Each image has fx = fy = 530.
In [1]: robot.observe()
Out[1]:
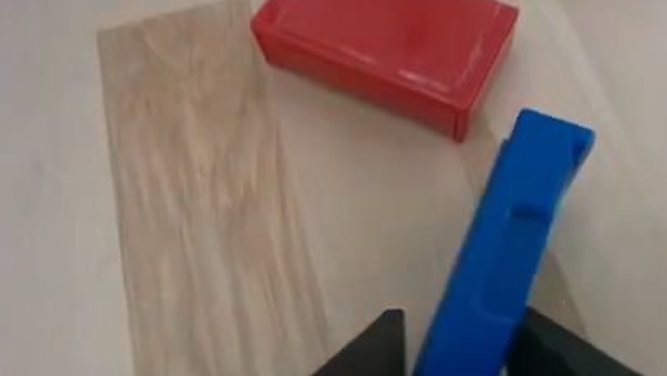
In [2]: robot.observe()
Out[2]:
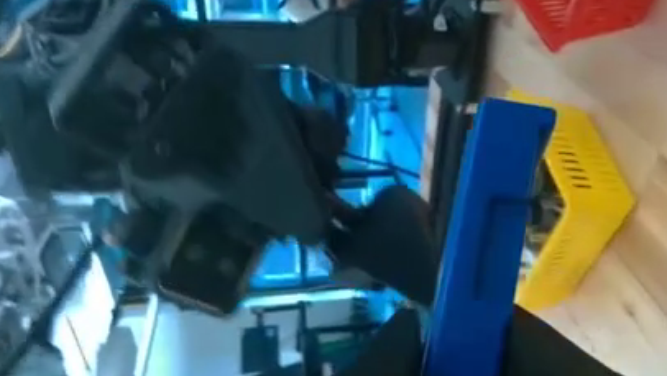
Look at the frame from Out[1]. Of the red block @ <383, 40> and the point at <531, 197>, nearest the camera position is the point at <531, 197>.
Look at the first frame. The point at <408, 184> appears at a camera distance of 0.136 m.
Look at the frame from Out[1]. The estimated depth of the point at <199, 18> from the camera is 0.170 m.
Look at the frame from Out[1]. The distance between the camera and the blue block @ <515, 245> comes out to 0.092 m.
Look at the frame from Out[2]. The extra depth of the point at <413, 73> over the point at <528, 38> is 0.110 m.
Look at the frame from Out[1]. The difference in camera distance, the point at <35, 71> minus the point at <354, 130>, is 0.025 m.
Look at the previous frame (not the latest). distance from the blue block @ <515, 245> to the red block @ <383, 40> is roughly 0.068 m
